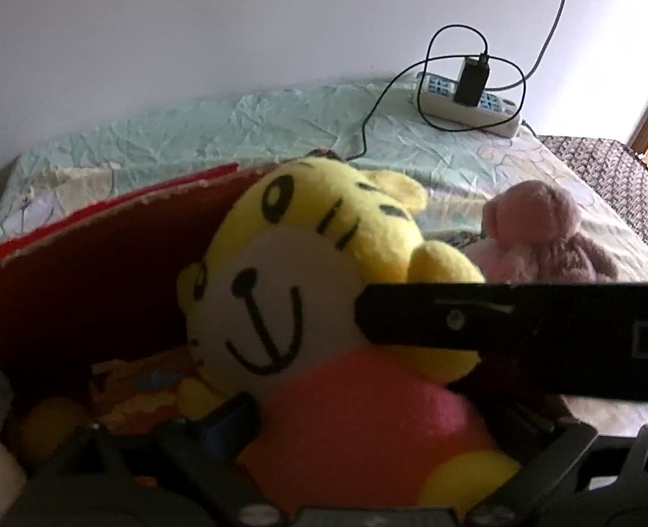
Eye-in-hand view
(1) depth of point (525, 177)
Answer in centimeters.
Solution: I'd say 46 cm.
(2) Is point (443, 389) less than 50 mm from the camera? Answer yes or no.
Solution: No
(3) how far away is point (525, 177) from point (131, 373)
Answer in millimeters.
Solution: 486 mm or so.
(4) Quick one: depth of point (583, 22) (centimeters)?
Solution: 63 cm, roughly.
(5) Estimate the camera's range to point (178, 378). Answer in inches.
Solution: Approximately 8 in.
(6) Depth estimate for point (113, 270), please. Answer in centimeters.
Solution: Around 18 cm.
